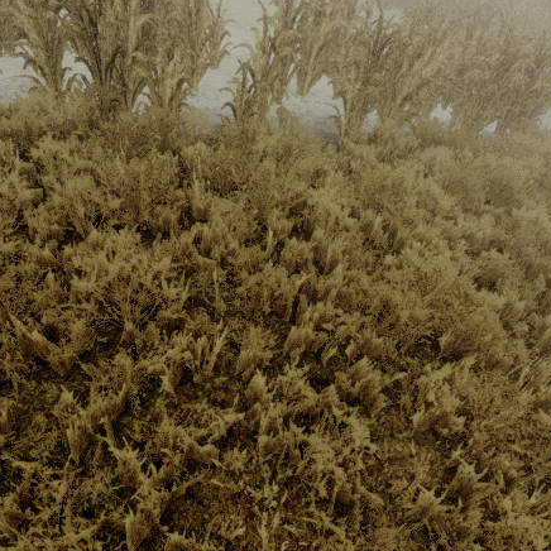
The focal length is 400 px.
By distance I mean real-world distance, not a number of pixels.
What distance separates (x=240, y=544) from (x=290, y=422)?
0.75 metres

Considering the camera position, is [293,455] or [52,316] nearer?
[293,455]

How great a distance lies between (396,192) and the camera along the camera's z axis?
5.01 meters

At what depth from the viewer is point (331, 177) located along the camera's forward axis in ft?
17.3

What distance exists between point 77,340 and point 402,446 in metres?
2.49

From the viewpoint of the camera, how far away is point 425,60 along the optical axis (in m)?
6.18

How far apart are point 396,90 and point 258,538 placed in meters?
6.44

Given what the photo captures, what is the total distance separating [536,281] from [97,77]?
590cm

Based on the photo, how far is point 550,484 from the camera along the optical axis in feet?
9.99

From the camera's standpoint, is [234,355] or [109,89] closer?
[234,355]

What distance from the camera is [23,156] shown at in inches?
189

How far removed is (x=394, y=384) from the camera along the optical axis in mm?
3451

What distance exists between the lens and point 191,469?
2724 millimetres

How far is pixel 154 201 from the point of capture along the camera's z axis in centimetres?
419

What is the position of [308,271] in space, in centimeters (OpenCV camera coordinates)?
(33, -5, 388)

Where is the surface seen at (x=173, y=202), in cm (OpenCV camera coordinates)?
(-111, -81, 452)

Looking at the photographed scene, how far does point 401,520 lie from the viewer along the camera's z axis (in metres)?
2.71

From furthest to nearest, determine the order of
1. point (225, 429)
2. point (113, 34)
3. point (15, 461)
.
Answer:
point (113, 34) > point (225, 429) > point (15, 461)

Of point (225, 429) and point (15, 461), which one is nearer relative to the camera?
point (15, 461)

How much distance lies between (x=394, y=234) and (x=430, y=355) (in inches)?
67.7

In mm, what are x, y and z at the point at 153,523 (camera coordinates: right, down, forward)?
(-693, 1426, 2450)

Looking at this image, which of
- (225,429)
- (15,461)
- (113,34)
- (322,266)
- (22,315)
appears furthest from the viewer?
(113,34)

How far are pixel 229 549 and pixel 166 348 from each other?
1328mm
